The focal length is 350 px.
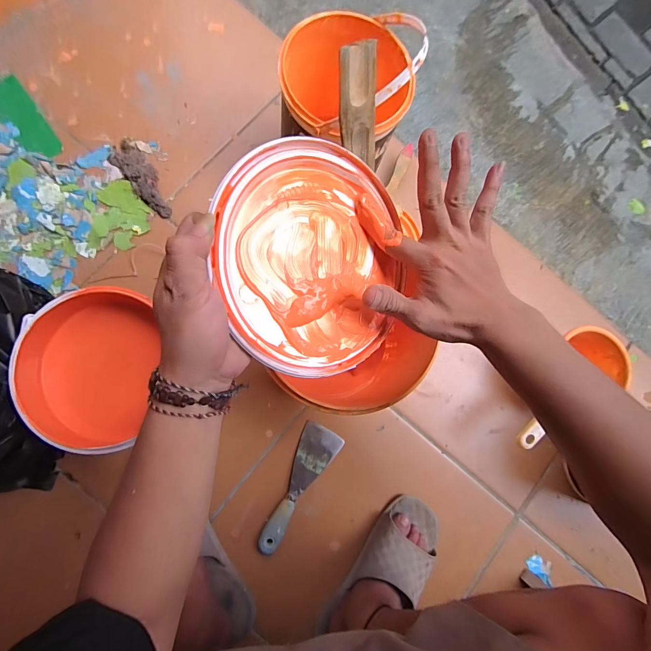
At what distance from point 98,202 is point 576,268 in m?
0.866

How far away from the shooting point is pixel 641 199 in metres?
0.877

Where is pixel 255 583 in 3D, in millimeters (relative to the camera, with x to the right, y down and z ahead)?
(-107, 397, 512)

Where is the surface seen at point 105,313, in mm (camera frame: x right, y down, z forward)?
(-268, -12, 425)

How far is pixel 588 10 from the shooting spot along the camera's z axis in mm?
1124

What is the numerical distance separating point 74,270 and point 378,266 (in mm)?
508

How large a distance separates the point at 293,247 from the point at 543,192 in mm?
702

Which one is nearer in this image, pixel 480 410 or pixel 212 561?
pixel 212 561

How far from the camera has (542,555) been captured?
0.590 meters

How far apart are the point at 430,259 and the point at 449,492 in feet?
1.512

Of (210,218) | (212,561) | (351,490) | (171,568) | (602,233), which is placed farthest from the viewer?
(602,233)

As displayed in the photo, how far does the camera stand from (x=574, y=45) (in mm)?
1114

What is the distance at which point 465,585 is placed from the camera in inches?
22.09

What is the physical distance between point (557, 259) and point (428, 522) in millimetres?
541

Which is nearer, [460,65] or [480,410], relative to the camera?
[480,410]

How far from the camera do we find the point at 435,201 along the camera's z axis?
0.956ft

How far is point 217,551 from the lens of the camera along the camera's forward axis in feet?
1.635

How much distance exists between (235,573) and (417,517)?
11.65 inches

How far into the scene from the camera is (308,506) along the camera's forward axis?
0.552 m

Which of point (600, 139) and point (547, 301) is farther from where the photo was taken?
point (600, 139)

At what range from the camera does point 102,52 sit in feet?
2.121

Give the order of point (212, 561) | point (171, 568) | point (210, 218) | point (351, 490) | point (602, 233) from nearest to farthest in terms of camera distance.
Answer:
point (210, 218) < point (171, 568) < point (212, 561) < point (351, 490) < point (602, 233)

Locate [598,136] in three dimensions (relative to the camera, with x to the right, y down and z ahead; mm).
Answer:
(660, -454, 911)
